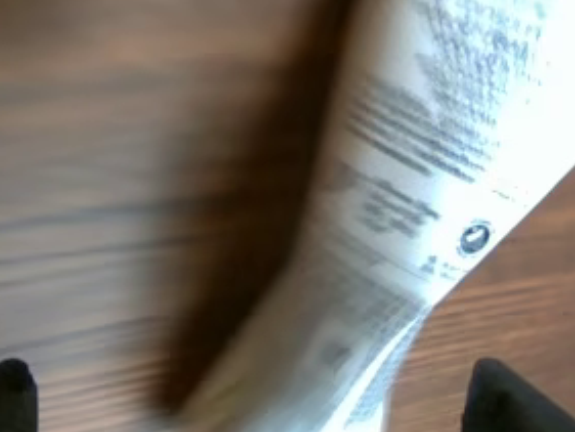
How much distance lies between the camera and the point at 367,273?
0.135 meters

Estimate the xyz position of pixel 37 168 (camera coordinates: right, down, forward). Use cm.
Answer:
(-5.5, -1.0, 14.3)

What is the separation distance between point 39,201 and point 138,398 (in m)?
0.069

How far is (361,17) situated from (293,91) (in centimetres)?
2.4

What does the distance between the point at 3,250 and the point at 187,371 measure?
0.207ft

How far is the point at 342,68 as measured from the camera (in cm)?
14.3

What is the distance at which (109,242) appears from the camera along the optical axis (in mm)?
158

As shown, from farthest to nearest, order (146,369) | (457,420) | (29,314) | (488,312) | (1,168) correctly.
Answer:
(488,312) → (146,369) → (29,314) → (1,168) → (457,420)

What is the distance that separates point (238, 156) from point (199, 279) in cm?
3.6

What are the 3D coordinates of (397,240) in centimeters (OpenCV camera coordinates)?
(2.1, 0.4, 13.0)

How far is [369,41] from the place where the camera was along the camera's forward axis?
0.429 feet

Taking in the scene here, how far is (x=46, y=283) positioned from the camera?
0.522ft

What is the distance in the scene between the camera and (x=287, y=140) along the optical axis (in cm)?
15.8

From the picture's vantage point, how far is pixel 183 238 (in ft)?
0.538

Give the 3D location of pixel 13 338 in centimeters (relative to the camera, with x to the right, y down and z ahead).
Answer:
(-6.9, 3.1, 16.5)

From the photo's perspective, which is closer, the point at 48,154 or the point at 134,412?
the point at 48,154

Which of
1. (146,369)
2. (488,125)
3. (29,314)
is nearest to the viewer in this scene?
(488,125)

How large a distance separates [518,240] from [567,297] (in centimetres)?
3.5

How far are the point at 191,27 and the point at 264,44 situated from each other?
0.055 ft

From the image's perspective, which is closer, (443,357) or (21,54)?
(21,54)

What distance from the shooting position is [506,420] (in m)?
0.078

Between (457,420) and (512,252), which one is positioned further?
(512,252)

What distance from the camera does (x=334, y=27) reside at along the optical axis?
0.481 ft
